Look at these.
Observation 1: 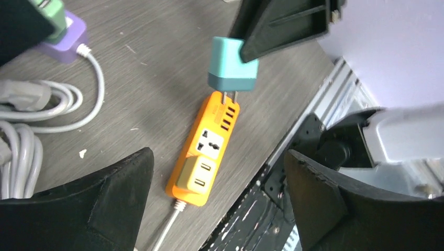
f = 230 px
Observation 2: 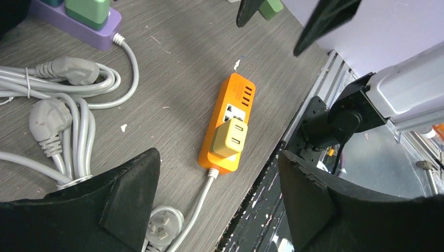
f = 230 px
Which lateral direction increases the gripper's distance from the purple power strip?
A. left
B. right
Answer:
B
